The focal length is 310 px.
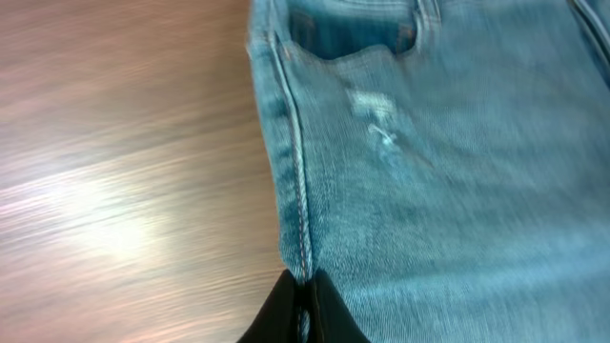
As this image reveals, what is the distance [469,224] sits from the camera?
0.22 metres

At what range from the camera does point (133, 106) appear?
0.24 metres

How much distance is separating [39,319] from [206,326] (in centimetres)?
13.6

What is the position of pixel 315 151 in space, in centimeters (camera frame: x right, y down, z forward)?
(0.9, -1.3, 22.5)

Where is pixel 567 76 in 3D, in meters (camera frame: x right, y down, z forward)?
(0.194, -0.068, 0.223)

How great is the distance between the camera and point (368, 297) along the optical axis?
216mm

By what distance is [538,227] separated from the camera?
22.0 centimetres

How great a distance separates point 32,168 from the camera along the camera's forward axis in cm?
24.4

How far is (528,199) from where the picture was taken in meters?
0.22

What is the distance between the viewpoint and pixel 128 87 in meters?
0.24

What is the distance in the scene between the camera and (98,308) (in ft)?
0.79

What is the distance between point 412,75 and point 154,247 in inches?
9.21

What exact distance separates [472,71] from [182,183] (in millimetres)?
231

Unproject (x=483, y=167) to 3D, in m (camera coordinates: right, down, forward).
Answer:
(0.131, -0.002, 0.222)

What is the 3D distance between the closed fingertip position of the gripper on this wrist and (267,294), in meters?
0.15

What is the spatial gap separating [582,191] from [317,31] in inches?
8.82

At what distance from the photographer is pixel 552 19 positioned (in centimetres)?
22.4

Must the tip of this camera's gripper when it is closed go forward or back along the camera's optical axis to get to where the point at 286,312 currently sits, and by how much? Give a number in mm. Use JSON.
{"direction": "back", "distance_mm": 29}

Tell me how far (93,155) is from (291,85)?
16.4 centimetres

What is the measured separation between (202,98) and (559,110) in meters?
0.26

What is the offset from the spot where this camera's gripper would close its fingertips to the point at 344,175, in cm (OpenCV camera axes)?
(3.1, -3.1, 12.9)

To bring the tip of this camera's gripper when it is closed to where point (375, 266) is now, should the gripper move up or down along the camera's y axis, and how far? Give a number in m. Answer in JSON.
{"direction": "down", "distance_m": 0.033}
